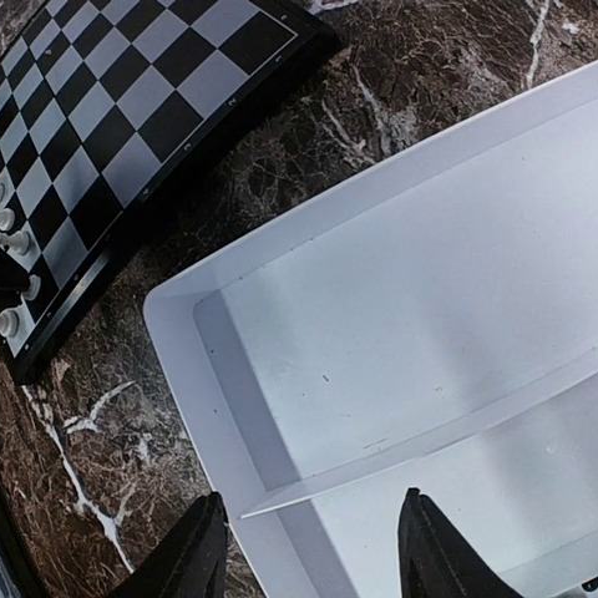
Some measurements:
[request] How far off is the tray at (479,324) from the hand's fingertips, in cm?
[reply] Distance is 11 centimetres.
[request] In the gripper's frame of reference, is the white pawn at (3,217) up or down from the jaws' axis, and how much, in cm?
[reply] The gripper's vertical error to the white pawn at (3,217), expressed in its own frame, is 4 centimetres up.
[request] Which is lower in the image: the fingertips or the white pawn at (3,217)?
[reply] In the image, the fingertips appear lower than the white pawn at (3,217).
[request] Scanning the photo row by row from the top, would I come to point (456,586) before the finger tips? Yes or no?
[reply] No.
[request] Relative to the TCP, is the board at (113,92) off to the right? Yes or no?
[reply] No
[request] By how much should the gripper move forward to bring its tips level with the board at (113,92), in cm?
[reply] 19 centimetres in the pointing direction.
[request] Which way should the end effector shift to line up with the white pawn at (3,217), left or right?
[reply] Left for the white pawn at (3,217).
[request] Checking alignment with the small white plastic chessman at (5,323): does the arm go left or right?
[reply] I'd say left.
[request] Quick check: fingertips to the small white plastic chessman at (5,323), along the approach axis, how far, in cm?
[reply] 13 centimetres along the approach axis.
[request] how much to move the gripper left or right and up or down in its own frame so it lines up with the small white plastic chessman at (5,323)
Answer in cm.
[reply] Move 19 centimetres to the left and 2 centimetres down.
